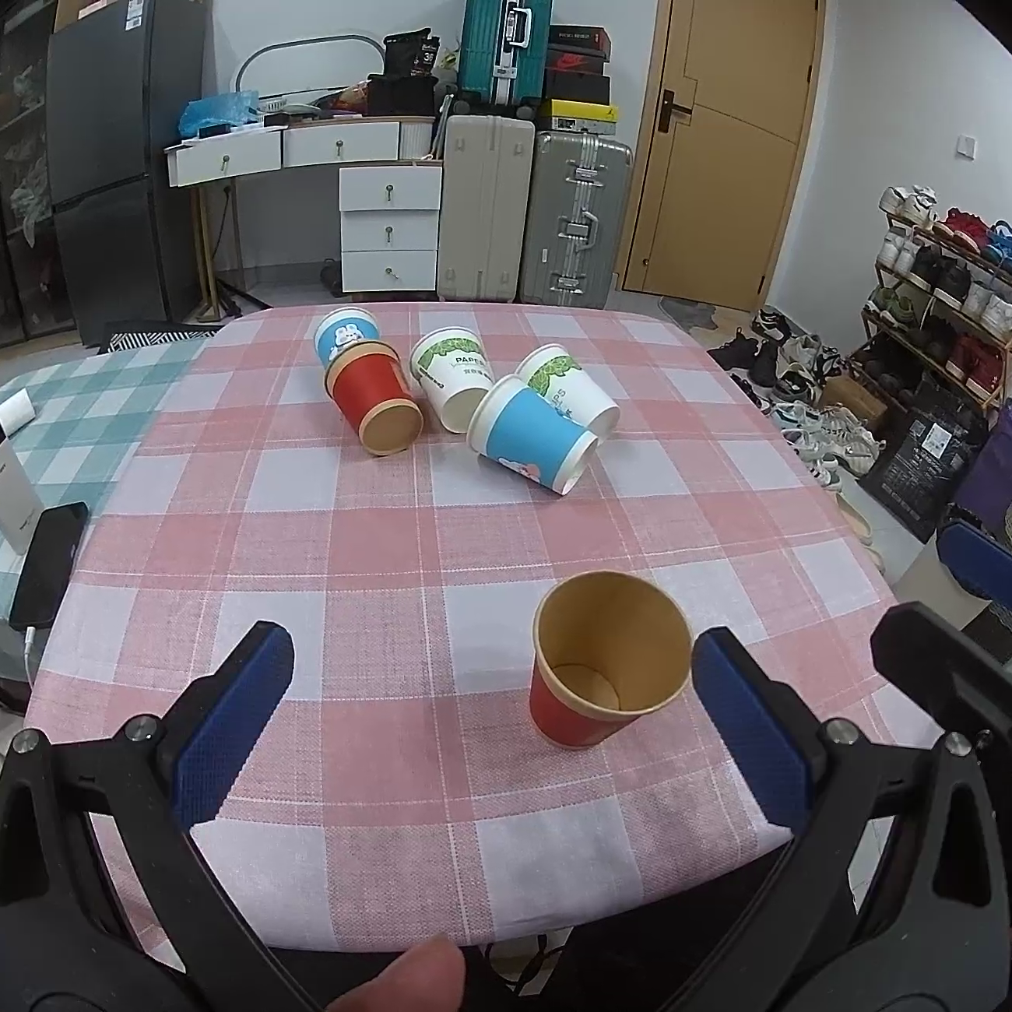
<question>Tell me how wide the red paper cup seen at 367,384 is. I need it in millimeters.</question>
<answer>Around 58 mm.</answer>
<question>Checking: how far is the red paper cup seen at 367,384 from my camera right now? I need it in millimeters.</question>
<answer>Around 378 mm.</answer>
